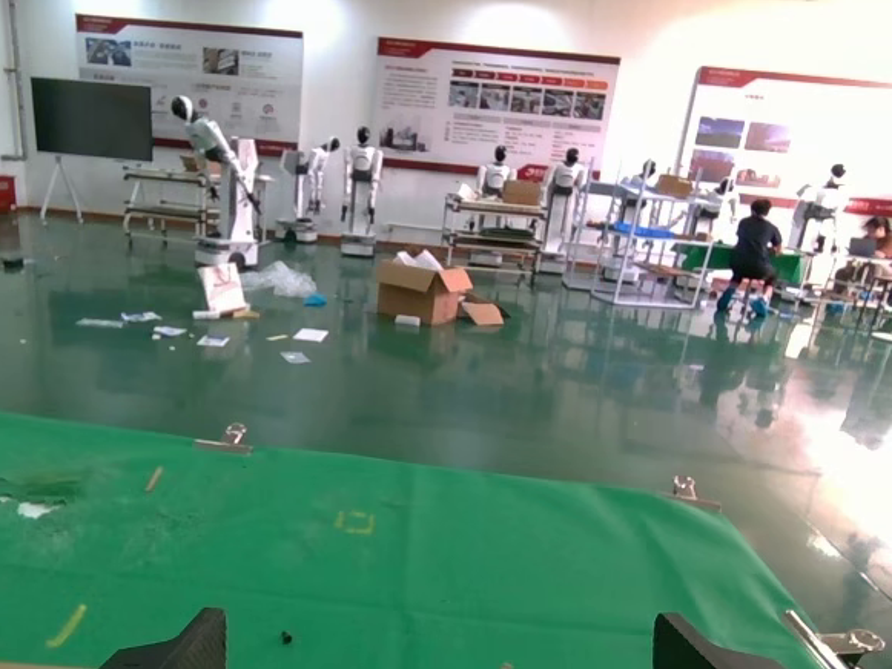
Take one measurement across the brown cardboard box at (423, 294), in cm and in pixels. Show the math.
True size: about 58.9 cm
Edges: (377, 289), (458, 298)
Size in pixels = sqrt((458 - 377)^2 + (298 - 289)^2) = 81 px
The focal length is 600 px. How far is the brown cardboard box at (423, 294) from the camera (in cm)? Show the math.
Depth = focal length * true size / size in pixels = 600 * 58.9 / 81 = 436.3 cm
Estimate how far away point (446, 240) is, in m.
6.366
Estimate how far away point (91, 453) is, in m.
0.718
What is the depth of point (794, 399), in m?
3.964
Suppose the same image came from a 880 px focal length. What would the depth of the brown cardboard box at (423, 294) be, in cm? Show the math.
Depth = focal length * true size / size in pixels = 880 * 58.9 / 81 = 639.9 cm
